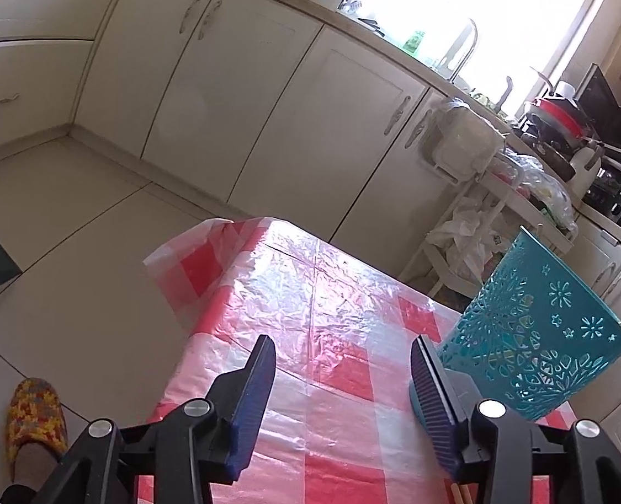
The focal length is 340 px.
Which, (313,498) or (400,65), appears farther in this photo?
(400,65)

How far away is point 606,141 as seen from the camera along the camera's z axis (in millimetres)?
1150

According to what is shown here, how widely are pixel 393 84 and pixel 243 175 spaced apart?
559 millimetres

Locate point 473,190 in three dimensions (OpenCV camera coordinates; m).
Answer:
(0.489, -0.189, 0.935)

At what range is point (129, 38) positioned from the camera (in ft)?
2.889

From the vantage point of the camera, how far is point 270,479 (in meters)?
0.144

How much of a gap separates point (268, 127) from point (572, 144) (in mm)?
1245

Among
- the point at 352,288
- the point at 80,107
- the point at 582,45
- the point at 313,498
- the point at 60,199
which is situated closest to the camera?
the point at 313,498

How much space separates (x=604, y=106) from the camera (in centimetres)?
106.7

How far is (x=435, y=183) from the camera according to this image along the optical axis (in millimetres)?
1035

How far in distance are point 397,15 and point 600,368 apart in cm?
166.5

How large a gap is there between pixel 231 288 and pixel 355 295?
0.141 meters

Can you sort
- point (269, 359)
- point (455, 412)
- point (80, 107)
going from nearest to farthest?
point (455, 412), point (269, 359), point (80, 107)

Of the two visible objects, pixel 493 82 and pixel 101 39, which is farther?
pixel 493 82

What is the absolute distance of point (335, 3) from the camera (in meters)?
1.224

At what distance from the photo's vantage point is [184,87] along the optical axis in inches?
38.00

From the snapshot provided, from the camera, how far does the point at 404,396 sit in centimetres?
25.2

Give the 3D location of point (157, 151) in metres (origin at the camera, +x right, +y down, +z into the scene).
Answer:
(-0.545, -0.350, 1.076)

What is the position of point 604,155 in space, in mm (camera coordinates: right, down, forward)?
(1251, -430, 1013)

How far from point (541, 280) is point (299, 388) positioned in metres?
0.169

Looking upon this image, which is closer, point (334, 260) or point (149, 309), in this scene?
point (334, 260)

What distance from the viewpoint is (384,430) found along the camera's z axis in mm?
211

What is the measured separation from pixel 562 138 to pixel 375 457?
148.8 cm
